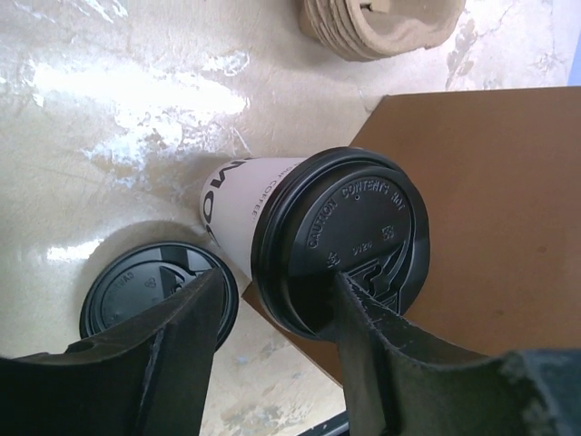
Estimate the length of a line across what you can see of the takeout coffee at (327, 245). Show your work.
True size ≈ 9.6 cm
Endpoints: (229, 257), (428, 233)
Size in pixels = √((428 - 229)² + (257 - 233)²) = 200 px
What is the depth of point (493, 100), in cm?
22.8
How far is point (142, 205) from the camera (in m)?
0.21
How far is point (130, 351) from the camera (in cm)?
6.8
